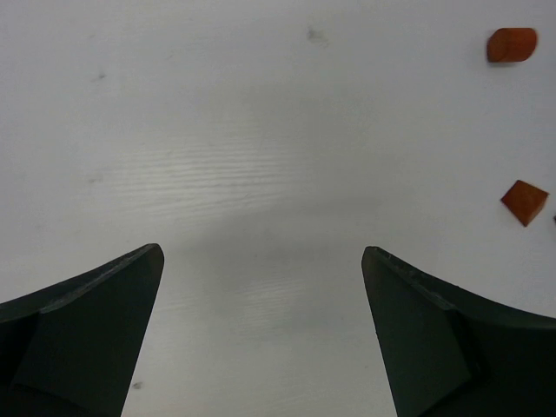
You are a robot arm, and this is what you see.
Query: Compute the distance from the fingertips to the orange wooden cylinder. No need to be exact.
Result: 0.32m
